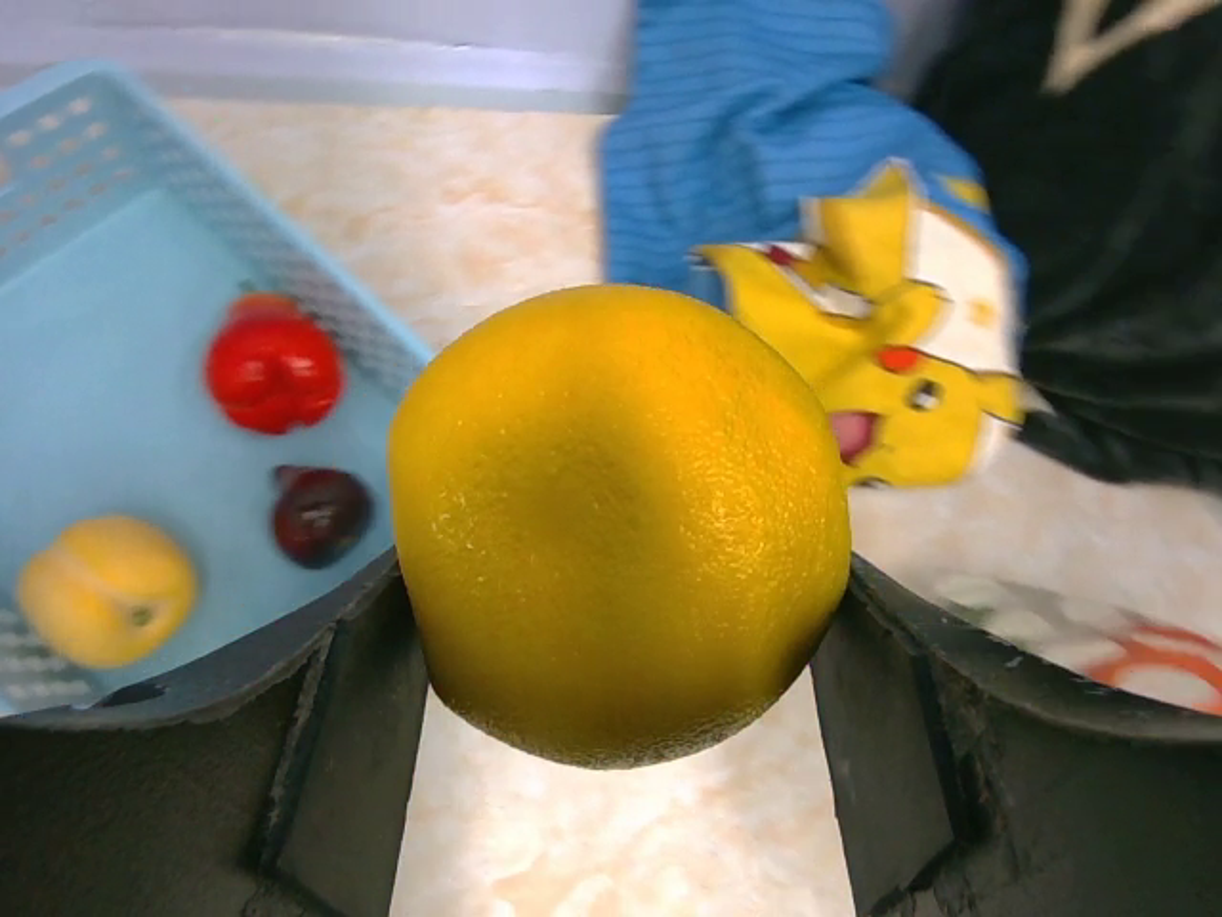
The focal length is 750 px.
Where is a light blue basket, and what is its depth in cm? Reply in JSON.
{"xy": [134, 234], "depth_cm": 40.3}
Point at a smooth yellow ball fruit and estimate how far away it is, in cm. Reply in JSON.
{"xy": [621, 505], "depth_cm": 9.5}
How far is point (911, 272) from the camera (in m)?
0.37
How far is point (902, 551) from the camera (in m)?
0.46
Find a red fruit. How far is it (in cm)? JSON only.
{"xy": [325, 507], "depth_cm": 34.4}
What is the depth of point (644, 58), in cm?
48.2
